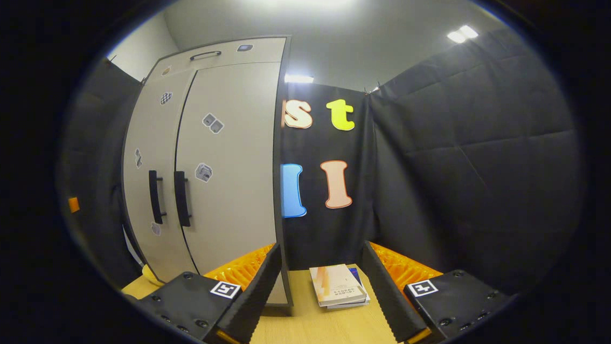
farther from camera (the point at (456, 170) vs the cabinet at (217, 163)) = point at (456, 170)
distance camera to the point at (396, 114) (mm) = 888
the point at (250, 197) distance from viewpoint (mm) = 369
deeper object, the point at (246, 126) vs the point at (456, 133) = point at (456, 133)
the point at (185, 126) camera depth (mm) = 328
the point at (244, 251) z distance from camera (mm) = 362
